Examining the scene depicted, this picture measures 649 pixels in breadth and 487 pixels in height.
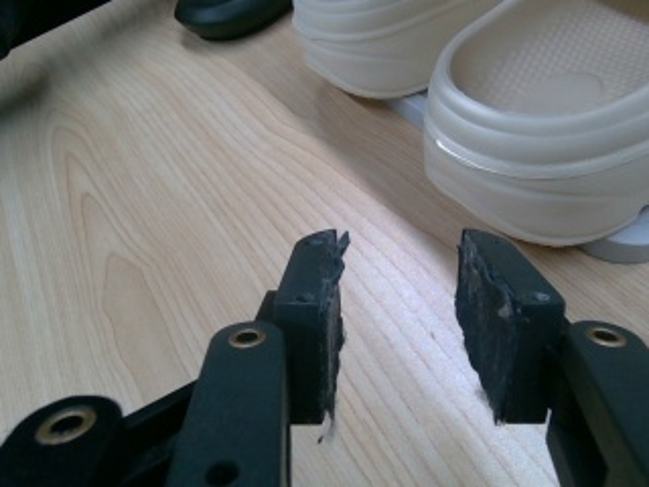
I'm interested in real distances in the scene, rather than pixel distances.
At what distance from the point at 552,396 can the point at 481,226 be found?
0.123 meters

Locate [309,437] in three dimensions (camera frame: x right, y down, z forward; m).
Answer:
(-0.005, 0.068, 0.155)

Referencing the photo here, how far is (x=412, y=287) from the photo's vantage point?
0.584 ft

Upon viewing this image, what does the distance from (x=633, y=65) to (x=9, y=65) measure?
0.475 m

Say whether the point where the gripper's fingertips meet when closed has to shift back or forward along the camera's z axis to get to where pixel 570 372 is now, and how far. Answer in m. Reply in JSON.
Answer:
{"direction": "back", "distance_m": 0.046}

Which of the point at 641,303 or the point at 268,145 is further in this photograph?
the point at 268,145

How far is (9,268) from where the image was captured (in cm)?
25.2

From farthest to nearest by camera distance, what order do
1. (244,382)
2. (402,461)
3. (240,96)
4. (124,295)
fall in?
(240,96)
(124,295)
(402,461)
(244,382)

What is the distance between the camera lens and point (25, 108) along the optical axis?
35.6cm

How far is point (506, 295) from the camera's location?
7.5 cm

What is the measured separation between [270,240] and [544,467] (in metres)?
0.143

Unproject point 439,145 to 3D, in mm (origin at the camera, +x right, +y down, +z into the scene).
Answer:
(39, -34, 148)

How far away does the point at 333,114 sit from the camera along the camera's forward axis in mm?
256

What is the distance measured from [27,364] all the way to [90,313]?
1.29 inches

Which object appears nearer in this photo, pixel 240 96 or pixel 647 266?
pixel 647 266

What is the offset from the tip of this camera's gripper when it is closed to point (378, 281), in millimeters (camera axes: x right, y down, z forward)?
(4, 9, 73)

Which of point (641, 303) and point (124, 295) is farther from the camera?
point (124, 295)

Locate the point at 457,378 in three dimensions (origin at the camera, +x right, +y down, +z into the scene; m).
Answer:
(0.047, 0.048, 0.153)

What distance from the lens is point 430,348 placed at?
161 millimetres

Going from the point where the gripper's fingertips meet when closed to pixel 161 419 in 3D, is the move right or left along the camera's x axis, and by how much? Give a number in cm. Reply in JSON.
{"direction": "left", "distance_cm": 4.3}

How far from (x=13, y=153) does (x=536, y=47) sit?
13.20 inches

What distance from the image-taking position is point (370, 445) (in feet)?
0.486

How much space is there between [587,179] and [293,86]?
0.202m

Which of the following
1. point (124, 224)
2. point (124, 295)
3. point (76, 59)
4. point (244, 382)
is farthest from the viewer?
point (76, 59)

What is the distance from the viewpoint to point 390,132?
0.770ft

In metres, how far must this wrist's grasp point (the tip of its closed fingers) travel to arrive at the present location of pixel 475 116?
0.057

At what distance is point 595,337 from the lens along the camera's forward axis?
0.219 feet
